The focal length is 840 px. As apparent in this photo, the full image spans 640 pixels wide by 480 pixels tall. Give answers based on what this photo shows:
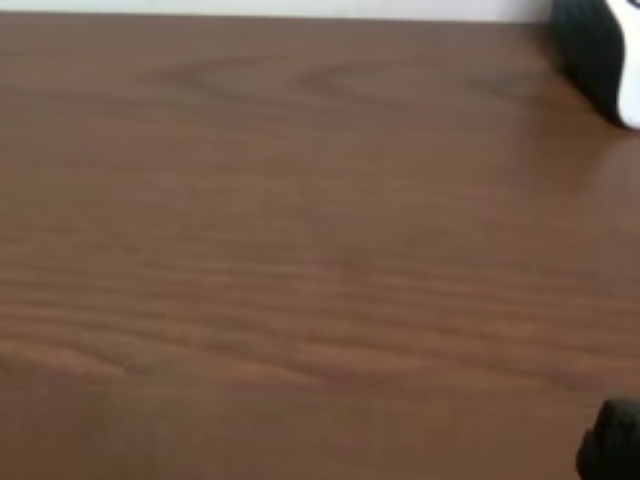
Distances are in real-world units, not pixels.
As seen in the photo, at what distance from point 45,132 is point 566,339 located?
0.279 meters

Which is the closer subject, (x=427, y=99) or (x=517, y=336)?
(x=517, y=336)

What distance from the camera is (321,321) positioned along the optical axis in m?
0.352

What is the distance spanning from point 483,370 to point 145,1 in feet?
1.186

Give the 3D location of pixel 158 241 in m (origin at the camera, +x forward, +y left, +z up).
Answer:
(0.381, 0.075, -0.001)

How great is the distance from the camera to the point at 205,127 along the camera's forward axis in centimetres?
45.9

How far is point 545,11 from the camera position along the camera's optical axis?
1.995ft

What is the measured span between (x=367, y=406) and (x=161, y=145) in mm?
193

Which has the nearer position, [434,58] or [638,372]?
[638,372]

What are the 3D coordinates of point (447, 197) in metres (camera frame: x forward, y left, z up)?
(0.429, -0.060, 0.022)

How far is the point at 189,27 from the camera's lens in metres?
0.564

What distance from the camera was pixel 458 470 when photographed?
30.2 cm

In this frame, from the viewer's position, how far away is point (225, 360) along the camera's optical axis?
1.078 feet

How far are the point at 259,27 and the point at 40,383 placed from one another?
33.8cm

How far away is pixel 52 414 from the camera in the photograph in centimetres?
29.8

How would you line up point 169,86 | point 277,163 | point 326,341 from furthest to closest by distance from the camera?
point 169,86
point 277,163
point 326,341

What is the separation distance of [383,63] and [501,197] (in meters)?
0.149

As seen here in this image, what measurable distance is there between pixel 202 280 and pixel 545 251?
0.156 meters

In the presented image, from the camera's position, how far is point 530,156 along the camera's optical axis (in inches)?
18.37

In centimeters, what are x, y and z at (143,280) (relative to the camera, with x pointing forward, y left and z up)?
(35.9, 7.7, -1.7)

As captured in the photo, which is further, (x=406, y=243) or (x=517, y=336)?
(x=406, y=243)

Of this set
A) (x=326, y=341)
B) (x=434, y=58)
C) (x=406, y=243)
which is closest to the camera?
(x=326, y=341)

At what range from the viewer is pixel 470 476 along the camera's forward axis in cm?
30.1
